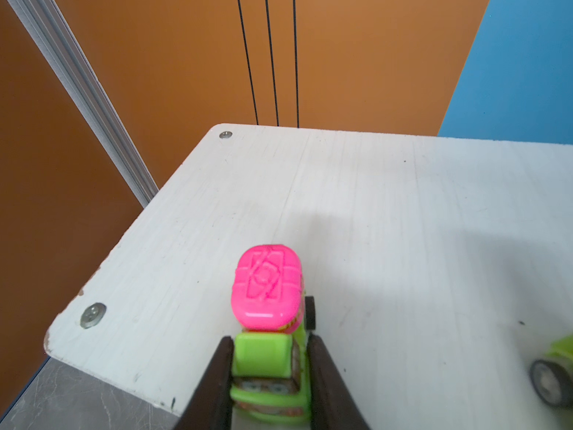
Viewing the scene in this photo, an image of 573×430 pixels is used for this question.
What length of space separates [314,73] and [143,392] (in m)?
0.367

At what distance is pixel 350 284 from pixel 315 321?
0.083ft

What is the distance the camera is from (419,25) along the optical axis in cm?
28.2

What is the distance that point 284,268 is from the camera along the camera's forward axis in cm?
8.6

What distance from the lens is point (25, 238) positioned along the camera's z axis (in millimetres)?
406

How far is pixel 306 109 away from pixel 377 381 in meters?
0.359

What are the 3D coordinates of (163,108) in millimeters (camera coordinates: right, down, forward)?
(-236, -191, 453)

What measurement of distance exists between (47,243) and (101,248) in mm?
113

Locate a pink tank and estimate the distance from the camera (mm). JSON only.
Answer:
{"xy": [266, 292], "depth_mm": 81}

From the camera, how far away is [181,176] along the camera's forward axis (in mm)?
186

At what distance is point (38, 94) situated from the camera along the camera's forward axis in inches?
15.28

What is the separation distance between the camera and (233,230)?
149 millimetres

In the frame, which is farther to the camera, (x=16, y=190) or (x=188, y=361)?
(x=16, y=190)

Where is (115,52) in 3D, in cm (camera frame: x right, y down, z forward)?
(-29.2, -26.1, 39.7)

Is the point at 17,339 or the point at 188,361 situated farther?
the point at 17,339

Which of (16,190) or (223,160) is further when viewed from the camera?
(16,190)

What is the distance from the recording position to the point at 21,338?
0.423 m

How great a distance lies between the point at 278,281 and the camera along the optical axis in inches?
3.28
